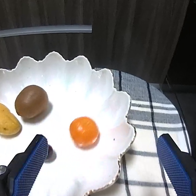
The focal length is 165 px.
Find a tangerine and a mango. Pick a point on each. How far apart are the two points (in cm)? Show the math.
Tangerine: at (84, 132), depth: about 23.6 cm
Mango: at (2, 119), depth: about 23.8 cm
Offset across the image: about 14.2 cm
Depth offset = 23.8 - 23.6 = 0.2 cm
Distance = sqrt(offset across the image^2 + depth offset^2) = sqrt(14.2^2 + 0.2^2) = 14.2 cm
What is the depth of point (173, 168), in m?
0.082
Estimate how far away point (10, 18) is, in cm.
62.3
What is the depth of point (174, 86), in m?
0.764
